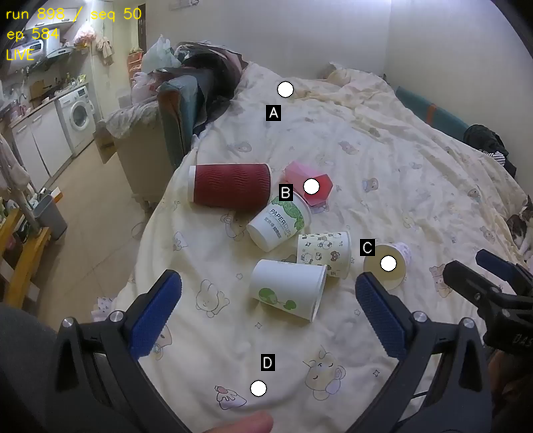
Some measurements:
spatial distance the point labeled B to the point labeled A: 96.5 cm
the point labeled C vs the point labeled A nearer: the point labeled C
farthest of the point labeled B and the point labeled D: the point labeled B
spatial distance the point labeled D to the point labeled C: 22.9 cm
